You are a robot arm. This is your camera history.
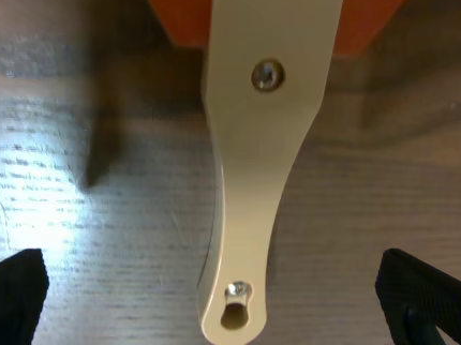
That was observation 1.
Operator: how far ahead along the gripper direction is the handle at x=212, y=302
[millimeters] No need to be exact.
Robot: 18 millimetres
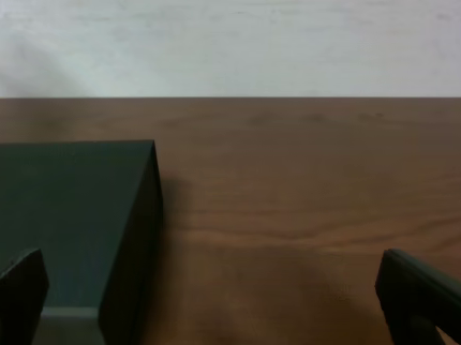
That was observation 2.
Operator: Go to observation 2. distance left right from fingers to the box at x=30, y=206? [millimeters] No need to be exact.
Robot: left 134 millimetres
